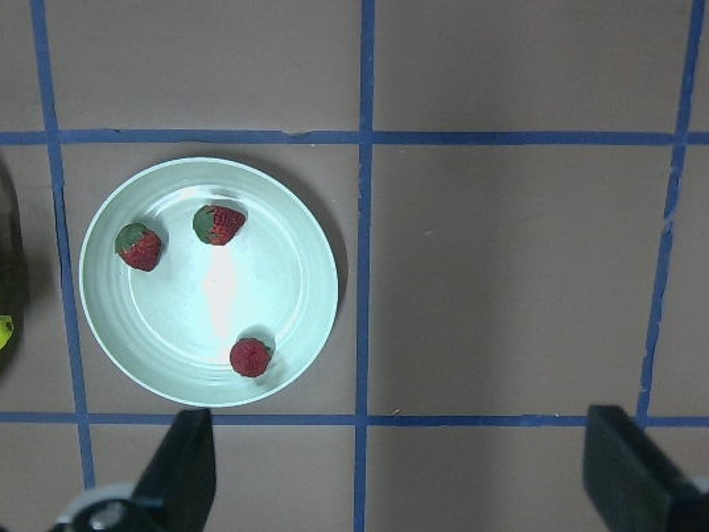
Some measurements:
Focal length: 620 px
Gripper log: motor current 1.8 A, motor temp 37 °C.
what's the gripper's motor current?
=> The gripper's motor current is 1.8 A.
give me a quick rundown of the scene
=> A pale plate with three red berries on it sits on a grey-brown surface marked with blue tape lines. Two dark gripper fingers show at the bottom, and part of a dark object with a bright yellow-green bit is cut off at the left edge.
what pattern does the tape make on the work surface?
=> a grid of crossing lines
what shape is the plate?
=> round
how far apart the plate at (173, 325) and the spot at (283, 308)
Give it in mm.
=> Roughly 90 millimetres.
